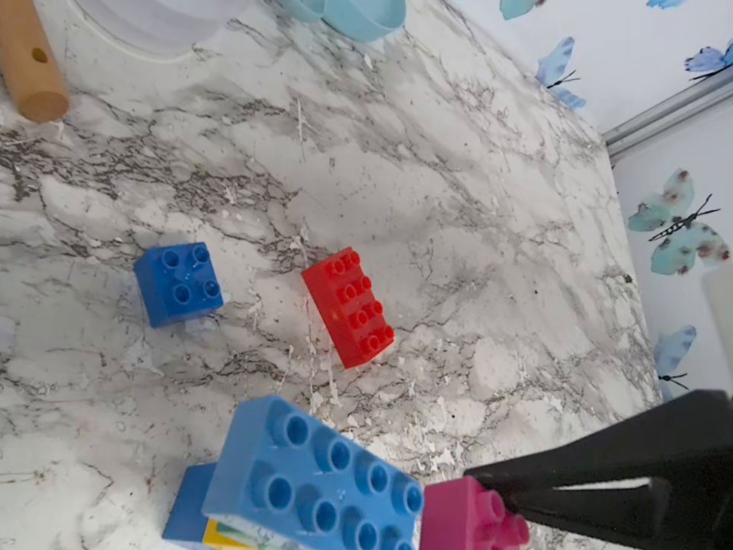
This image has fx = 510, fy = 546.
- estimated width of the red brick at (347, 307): 37 mm
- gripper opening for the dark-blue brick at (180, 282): 37 mm
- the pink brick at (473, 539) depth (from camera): 139 mm
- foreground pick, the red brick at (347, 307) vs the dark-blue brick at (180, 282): the dark-blue brick
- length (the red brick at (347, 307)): 64 mm
